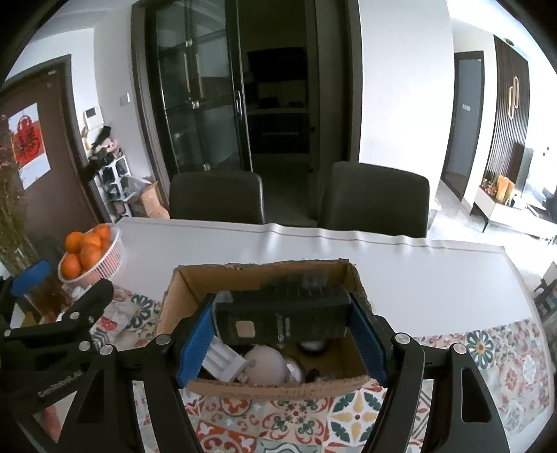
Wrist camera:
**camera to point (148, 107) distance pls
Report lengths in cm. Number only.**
118

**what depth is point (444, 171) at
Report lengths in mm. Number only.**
2667

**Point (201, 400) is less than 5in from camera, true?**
No

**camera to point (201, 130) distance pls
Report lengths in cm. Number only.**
136

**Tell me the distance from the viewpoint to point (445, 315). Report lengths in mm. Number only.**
325

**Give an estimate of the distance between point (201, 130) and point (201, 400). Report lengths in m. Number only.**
1.61

